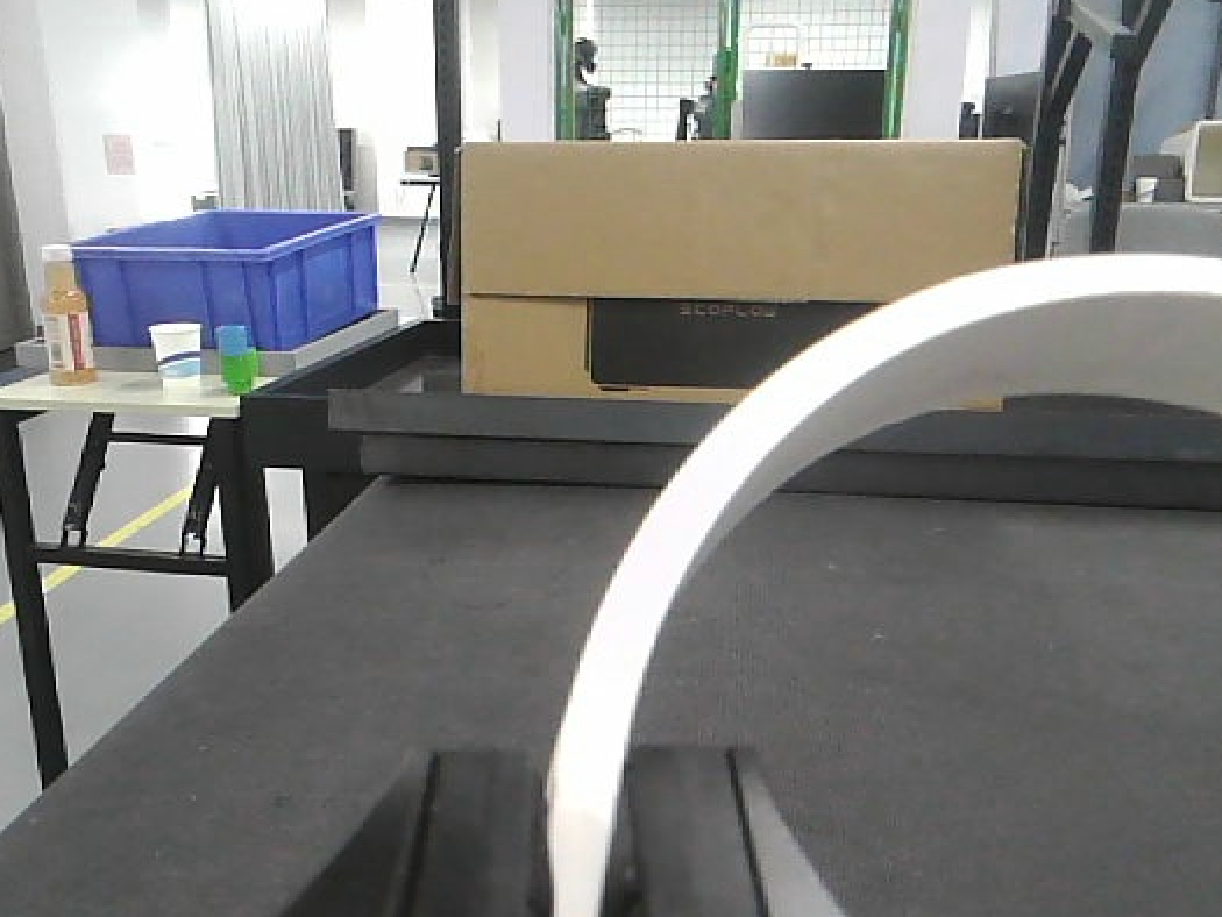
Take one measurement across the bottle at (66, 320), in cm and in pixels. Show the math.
True size ≈ 18.7 cm
Opposite edges: (57, 245), (74, 384)
Size in the image = √((74 − 57)² + (384 − 245)²) = 140 px
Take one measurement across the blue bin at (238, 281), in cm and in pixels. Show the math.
True size ≈ 45.8 cm
Opposite edges: (80, 281), (375, 281)
Size in the image = 375 − 80 = 295 px
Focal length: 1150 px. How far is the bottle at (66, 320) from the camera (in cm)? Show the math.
Distance = focal length × true size ÷ size in the image = 1150 × 18.7 ÷ 140 = 153.6 cm
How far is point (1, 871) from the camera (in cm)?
49.5
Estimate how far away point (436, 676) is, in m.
0.66
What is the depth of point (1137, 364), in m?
0.15
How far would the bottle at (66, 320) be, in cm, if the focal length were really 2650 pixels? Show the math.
Distance = focal length × true size ÷ size in the image = 2650 × 18.7 ÷ 140 = 354.0 cm
